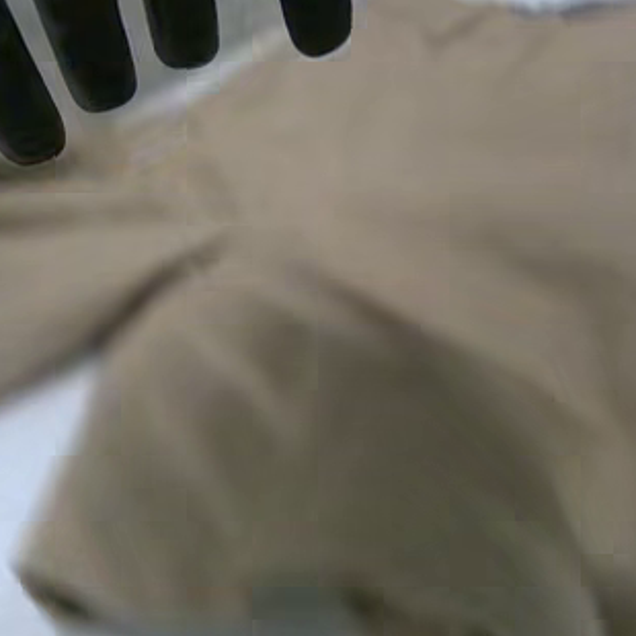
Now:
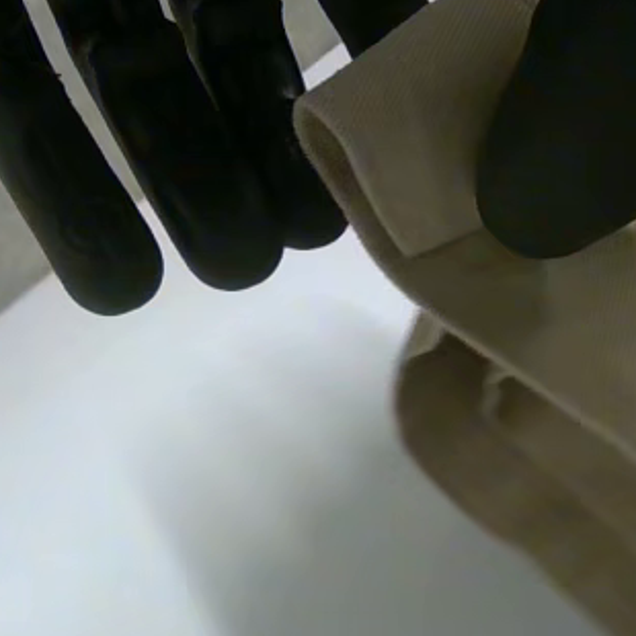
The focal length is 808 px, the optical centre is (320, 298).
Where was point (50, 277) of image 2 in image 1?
out of view
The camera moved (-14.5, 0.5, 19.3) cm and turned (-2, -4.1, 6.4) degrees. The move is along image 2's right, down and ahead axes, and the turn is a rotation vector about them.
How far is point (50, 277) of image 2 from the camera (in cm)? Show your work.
In image 1: out of view, so can't triangulate
Depth by eye ≈ 51.8 cm
